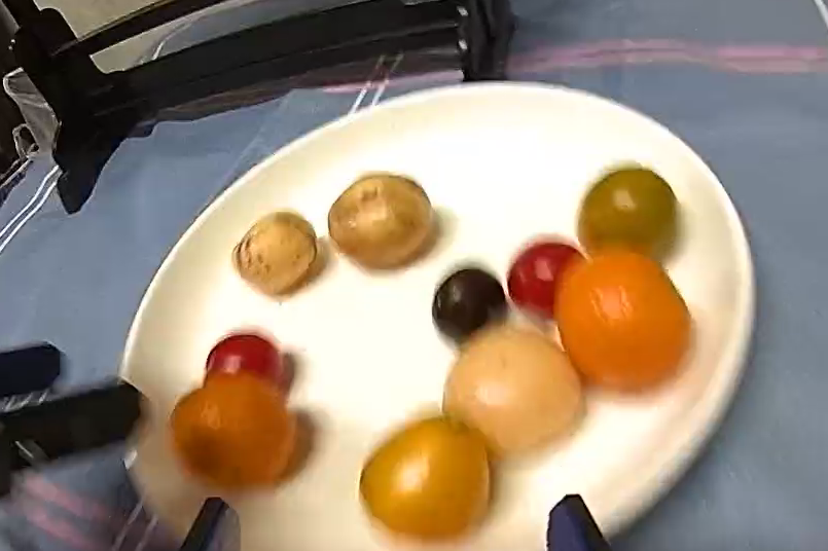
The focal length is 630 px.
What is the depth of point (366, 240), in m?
0.27
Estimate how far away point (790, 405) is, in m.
0.18
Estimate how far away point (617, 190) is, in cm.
21.7
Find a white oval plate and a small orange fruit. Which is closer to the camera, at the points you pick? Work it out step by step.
White oval plate: pixel (505, 161), depth: about 28.9 cm
Small orange fruit: pixel (619, 310), depth: about 18.2 cm
Compare the depths: 18.2 < 28.9
Answer: small orange fruit
